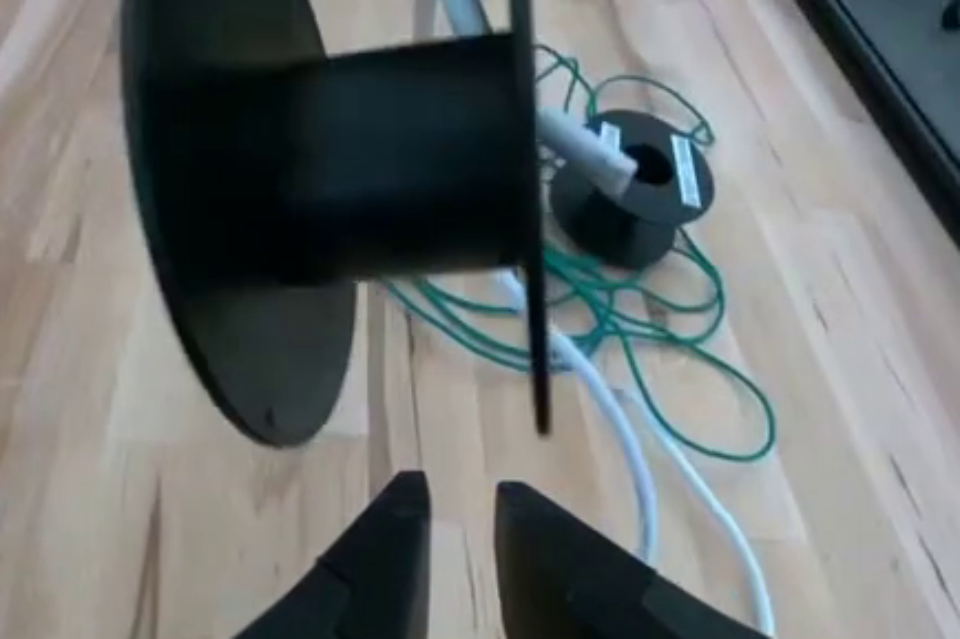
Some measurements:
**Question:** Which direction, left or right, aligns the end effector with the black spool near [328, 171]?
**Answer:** With the gripper as reference, the black spool near [328, 171] sits to the left.

